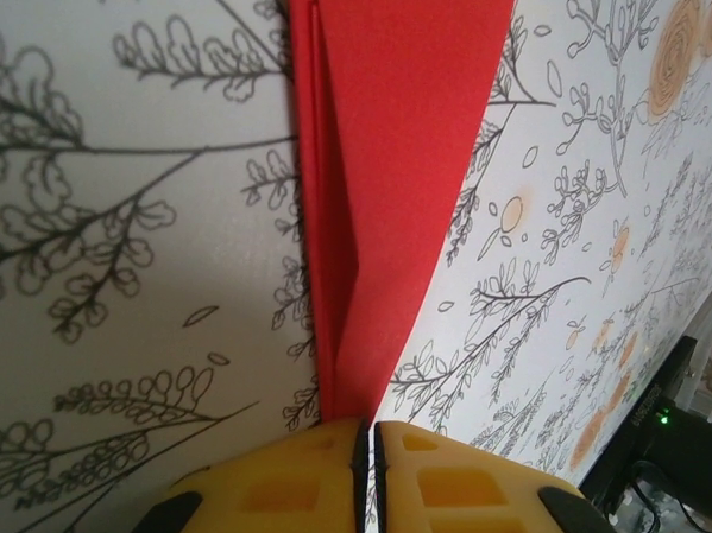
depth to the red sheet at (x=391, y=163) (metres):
0.071
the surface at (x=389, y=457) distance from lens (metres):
0.072
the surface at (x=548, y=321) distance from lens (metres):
0.151
